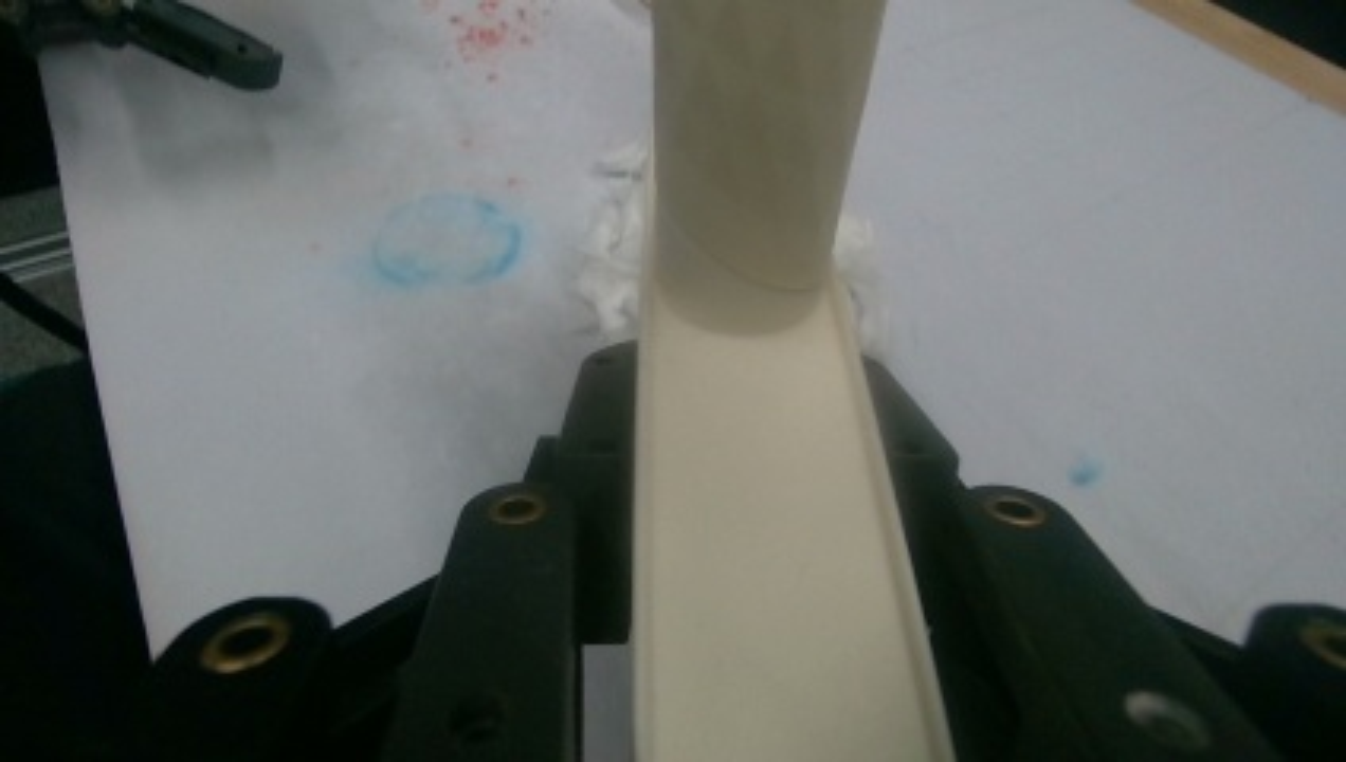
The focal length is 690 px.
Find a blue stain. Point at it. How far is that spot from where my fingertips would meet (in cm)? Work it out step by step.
Where the fingertips would meet: at (726, 420), depth ≈ 11.2 cm
Blue stain: at (452, 239), depth ≈ 23.3 cm
Forward = object depth - fingertip depth = 23.3 - 11.2 = 12.1 cm
Right of the fingertips ≈ -8.3 cm
Down from the fingertips ≈ -5.4 cm
Total distance = √(forward² + right² + down²) = √(12.1² + (-8.3)² + (-5.4)²) = 15.6 cm
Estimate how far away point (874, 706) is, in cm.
6.4
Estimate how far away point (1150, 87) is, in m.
0.323
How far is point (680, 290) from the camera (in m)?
0.097
